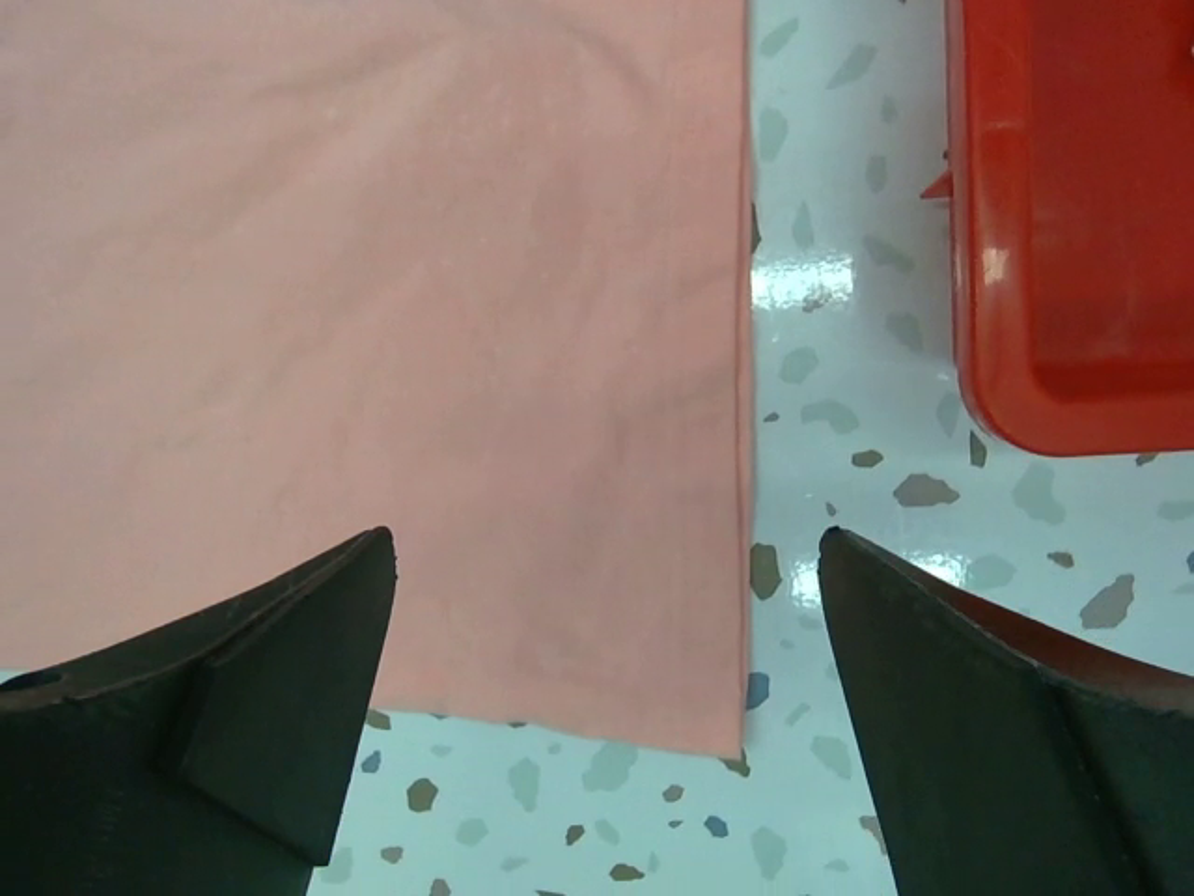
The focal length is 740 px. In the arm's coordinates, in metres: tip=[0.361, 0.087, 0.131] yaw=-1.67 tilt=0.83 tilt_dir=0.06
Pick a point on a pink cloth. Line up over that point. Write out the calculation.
Pink cloth: at (355, 266)
Where the gripper would land: (665, 488)
Error right in the image ≈ -0.116 m
Error up in the image ≈ 0.082 m
Image right, in the arm's axes = (cos(yaw), sin(yaw)) = (cos(-1.67), sin(-1.67)) = (-0.099, -0.995)
Image up, in the arm's axes = (-sin(yaw), cos(yaw)) = (0.995, -0.099)
Move = error right * image right + error up * image up = -0.116 * (-0.099, -0.995) + 0.082 * (0.995, -0.099) = (0.093, 0.107) m
New position = tip + move = (0.361, 0.087) + (0.093, 0.107) = (0.454, 0.194) m
Distance to move = sqrt(0.093^2 + 0.107^2) = 0.142 m
Lined up already (within 0.02 m)? 0.142 >= 0.02, so no
